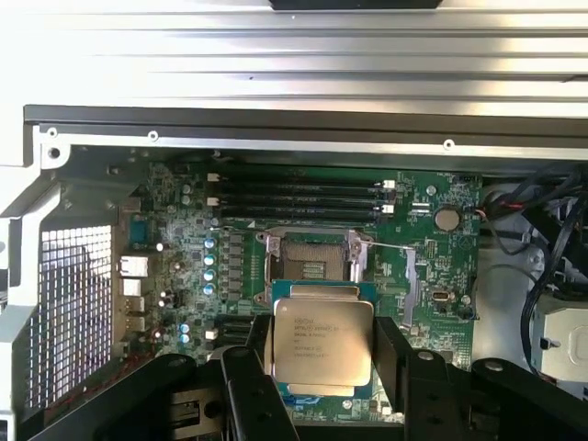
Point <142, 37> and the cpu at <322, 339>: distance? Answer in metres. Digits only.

0.159

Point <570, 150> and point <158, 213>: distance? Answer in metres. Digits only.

0.300

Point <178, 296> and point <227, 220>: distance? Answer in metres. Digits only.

0.082

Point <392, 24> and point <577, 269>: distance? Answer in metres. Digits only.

0.246

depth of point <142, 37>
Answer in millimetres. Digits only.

168

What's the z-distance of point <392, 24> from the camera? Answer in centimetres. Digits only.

16.3

